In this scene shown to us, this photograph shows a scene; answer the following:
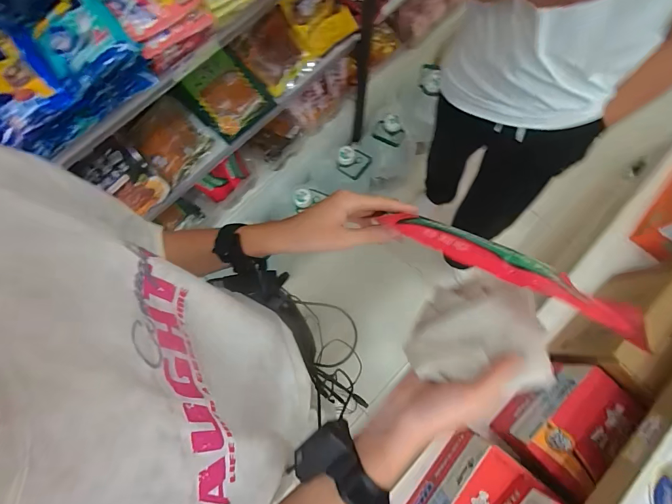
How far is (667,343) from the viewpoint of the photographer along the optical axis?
815 mm

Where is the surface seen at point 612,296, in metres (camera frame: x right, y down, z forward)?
(0.738, 0.118, 0.970)

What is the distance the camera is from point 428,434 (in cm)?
33.3

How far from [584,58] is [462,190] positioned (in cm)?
66.7

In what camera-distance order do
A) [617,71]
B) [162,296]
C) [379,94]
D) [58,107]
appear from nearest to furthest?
[162,296], [58,107], [617,71], [379,94]

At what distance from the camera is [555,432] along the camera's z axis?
85.6 centimetres

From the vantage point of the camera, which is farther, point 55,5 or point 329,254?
point 329,254

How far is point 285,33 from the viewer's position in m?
1.06

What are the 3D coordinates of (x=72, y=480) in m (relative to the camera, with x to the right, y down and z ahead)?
(-0.140, 0.122, 0.194)

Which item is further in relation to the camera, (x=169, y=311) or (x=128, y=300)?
(x=169, y=311)

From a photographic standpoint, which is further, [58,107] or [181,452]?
[58,107]

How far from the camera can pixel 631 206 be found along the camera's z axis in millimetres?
1261

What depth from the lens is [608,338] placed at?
94.7 centimetres

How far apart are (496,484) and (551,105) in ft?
2.75

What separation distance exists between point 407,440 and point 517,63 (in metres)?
0.74

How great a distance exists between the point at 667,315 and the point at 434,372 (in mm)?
835

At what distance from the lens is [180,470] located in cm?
25.7

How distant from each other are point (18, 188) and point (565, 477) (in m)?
1.11

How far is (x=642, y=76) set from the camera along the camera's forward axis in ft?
2.41

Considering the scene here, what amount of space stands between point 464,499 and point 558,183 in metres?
1.61

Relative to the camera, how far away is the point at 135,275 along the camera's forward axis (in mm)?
304

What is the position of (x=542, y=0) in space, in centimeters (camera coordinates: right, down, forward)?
(27.8, -33.8, 48.9)

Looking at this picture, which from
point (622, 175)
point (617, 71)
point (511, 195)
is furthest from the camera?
point (622, 175)
